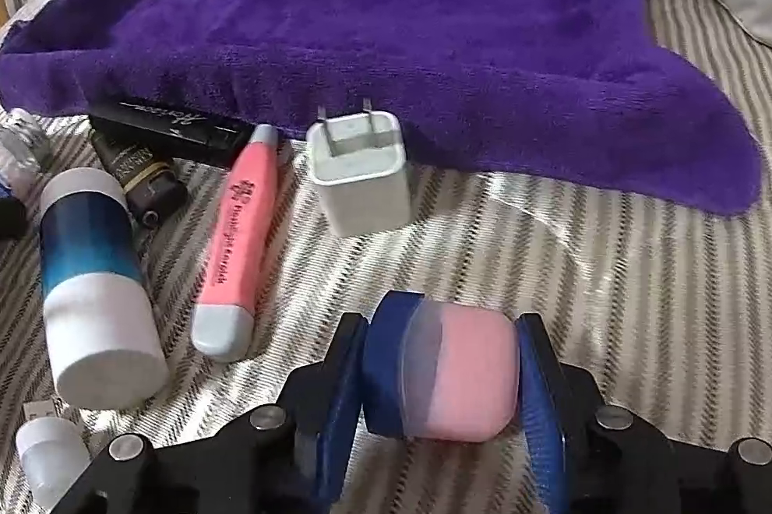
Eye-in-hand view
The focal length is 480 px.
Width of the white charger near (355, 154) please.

approx. 2.7cm

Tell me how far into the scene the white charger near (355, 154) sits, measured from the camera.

approx. 13.2cm

